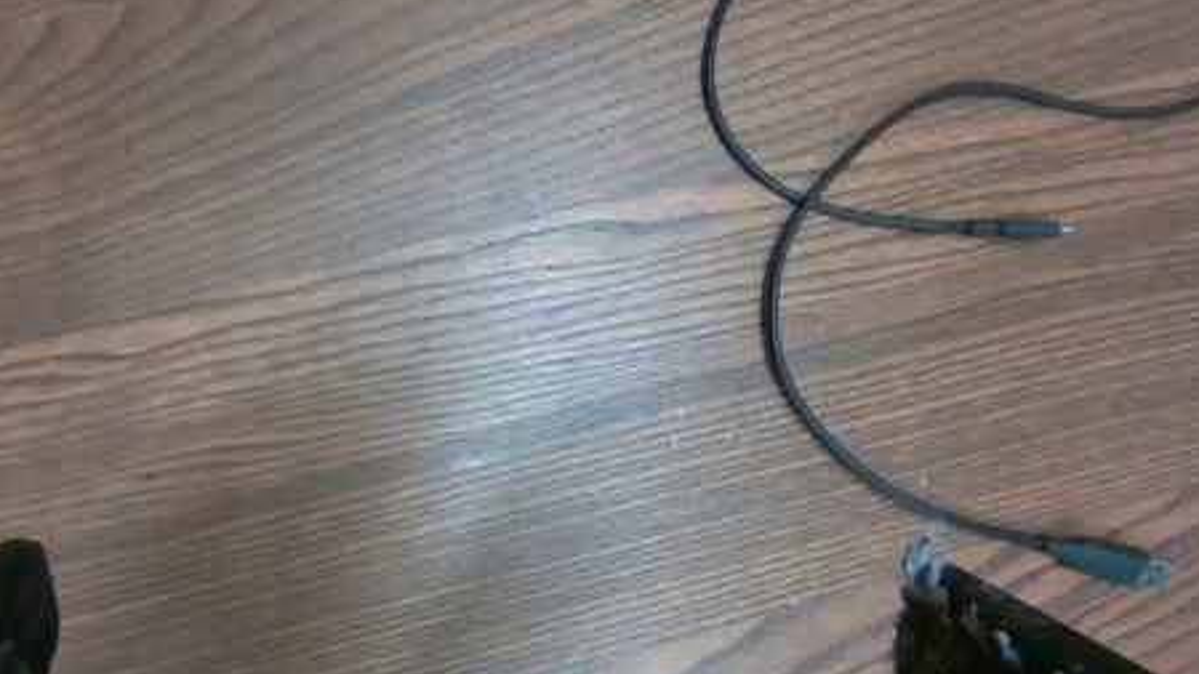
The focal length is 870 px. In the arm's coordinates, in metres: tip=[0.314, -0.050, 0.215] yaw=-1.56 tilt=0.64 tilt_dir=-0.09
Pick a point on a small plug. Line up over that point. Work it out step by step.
Small plug: at (1107, 558)
Where the gripper would land: (438, 489)
Error right in the image ≈ 0.254 m
Error up in the image ≈ -0.025 m
Image right, in the arm's axes = (cos(yaw), sin(yaw)) = (cos(-1.56), sin(-1.56)) = (0.011, -1.000)
Image up, in the arm's axes = (-sin(yaw), cos(yaw)) = (1.000, 0.011)
Move = error right × image right + error up × image up = 0.254 × (0.011, -1.000) + (-0.025) × (1.000, 0.011) = (-0.022, -0.254) m
New position = tip + move = (0.314, -0.050) + (-0.022, -0.254) = (0.292, -0.304) m
Length of the move = √((-0.022)² + (-0.254)²) = 0.255 m
Already lined up (within 0.02 m)? 0.255 ≥ 0.02, so no
